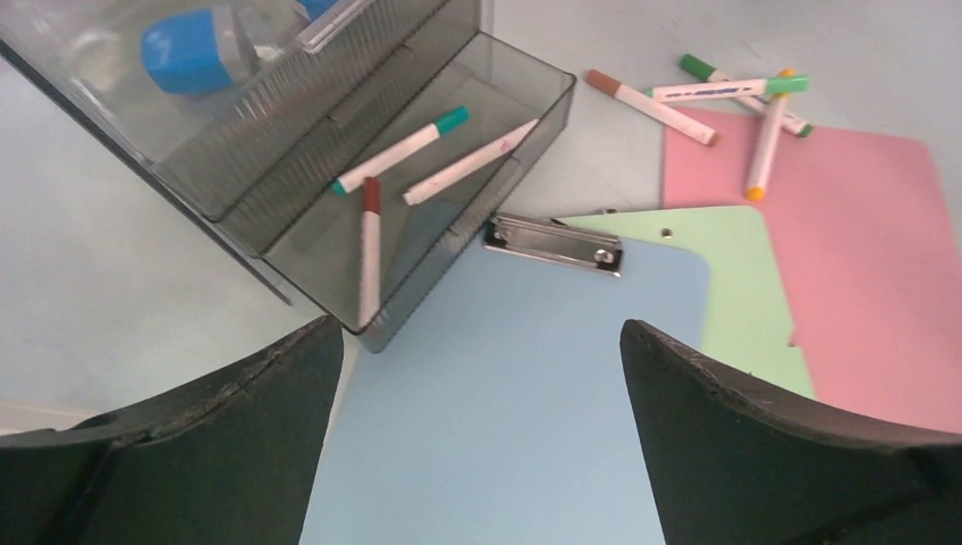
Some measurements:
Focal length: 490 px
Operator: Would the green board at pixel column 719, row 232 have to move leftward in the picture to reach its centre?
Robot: yes
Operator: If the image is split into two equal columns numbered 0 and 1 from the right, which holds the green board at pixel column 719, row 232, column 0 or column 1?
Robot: column 0
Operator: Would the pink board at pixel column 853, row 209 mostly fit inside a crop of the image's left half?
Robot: no
